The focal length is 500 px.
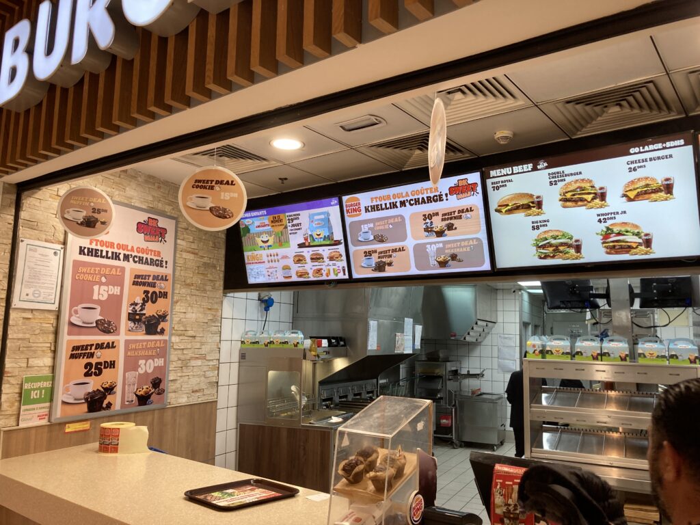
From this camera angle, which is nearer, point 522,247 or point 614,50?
point 614,50

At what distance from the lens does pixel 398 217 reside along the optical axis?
396 centimetres

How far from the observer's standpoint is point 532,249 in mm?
3438

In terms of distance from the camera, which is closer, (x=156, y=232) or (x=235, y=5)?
(x=235, y=5)

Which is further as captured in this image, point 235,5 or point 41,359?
point 41,359

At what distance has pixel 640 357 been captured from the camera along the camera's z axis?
11.3 feet

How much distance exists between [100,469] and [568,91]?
3.59 metres

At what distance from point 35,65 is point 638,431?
449 centimetres

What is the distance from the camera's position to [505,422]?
891 centimetres

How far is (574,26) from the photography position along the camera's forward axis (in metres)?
1.57

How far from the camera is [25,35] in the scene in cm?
284

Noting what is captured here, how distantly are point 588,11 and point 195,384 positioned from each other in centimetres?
441

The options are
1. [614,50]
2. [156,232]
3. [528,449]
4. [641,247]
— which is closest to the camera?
[614,50]

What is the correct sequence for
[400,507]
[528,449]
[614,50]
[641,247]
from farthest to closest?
[528,449] → [641,247] → [614,50] → [400,507]

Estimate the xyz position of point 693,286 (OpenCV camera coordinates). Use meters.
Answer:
(2.64, 0.18, 3.81)

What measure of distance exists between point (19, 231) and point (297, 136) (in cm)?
209

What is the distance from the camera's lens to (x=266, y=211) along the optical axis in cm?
477

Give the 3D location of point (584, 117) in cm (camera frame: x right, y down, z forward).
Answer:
(147, -91, 311)

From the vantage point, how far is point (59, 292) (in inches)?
147

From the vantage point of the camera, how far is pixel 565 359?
368 cm

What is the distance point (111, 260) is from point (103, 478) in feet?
5.98

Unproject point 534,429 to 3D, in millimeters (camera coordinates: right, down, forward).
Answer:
(1370, 1238, 3674)

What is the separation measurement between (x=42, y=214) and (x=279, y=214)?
75.2 inches
